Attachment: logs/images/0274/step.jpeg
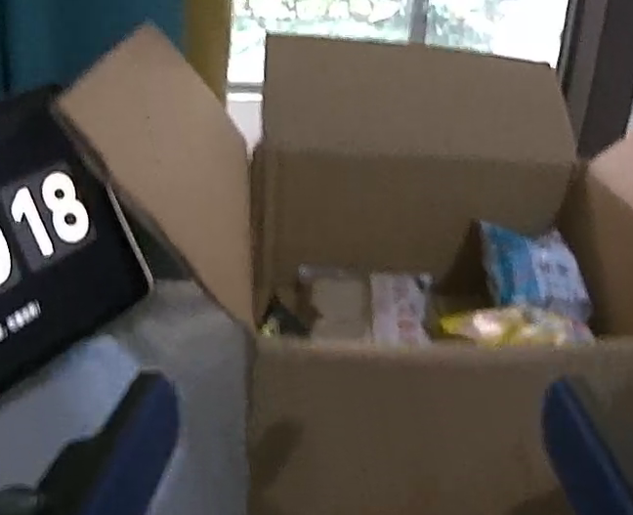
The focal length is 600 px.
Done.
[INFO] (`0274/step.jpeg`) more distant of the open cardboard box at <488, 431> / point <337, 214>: point <337, 214>
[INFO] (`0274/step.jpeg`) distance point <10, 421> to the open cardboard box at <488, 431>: 279 mm
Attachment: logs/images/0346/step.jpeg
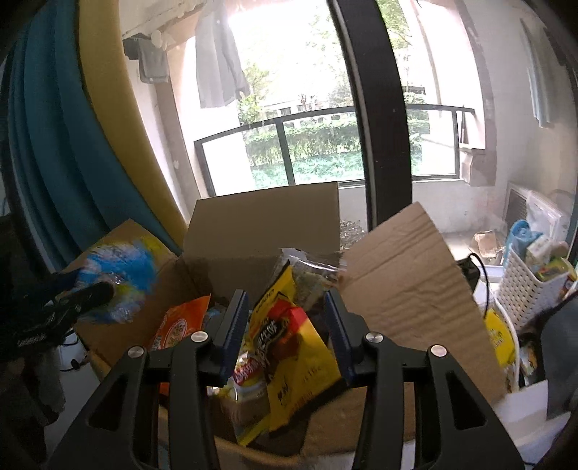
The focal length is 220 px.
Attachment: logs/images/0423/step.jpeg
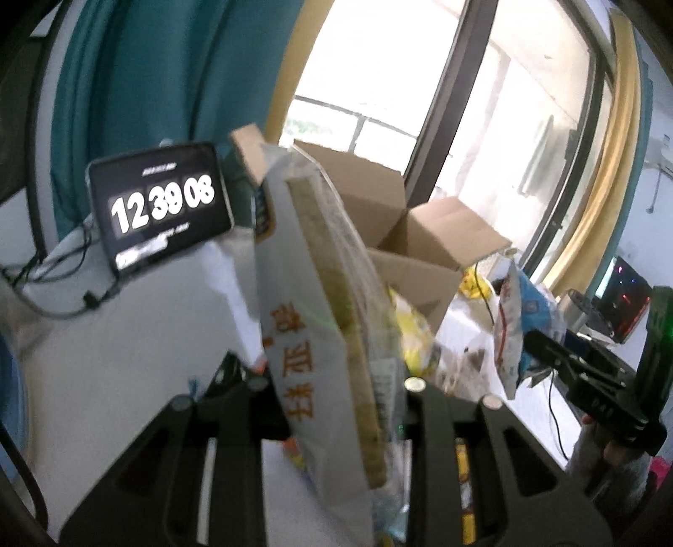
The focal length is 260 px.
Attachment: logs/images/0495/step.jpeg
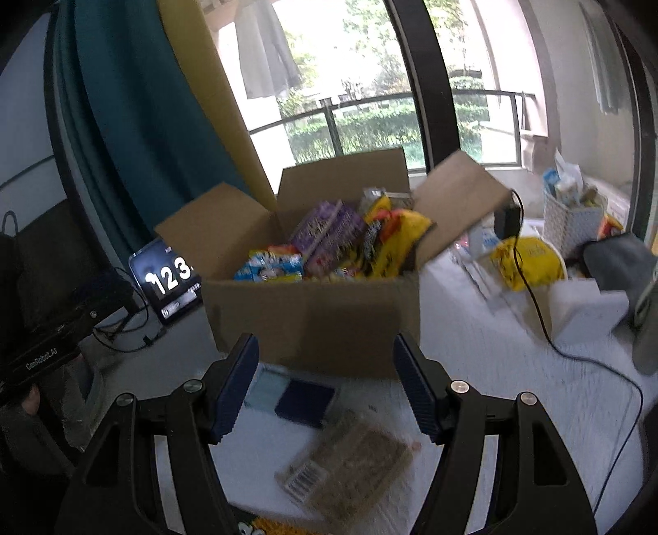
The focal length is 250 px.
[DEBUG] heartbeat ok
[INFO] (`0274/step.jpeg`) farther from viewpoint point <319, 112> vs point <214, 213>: point <319, 112>
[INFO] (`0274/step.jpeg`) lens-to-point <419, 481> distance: 248 mm
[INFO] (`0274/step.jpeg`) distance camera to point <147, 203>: 217 mm
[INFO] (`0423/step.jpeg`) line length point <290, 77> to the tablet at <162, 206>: 301 mm
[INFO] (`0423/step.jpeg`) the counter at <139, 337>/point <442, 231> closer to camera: the counter at <139, 337>
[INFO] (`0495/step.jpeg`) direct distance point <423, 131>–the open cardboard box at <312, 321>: 443 mm
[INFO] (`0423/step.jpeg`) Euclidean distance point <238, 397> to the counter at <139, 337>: 248 mm
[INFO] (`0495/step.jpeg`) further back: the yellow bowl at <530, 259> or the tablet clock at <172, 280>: the tablet clock
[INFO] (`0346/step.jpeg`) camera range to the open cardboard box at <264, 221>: 324 mm
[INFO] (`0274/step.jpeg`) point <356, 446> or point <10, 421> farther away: point <10, 421>
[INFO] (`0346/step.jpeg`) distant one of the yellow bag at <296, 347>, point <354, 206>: point <354, 206>
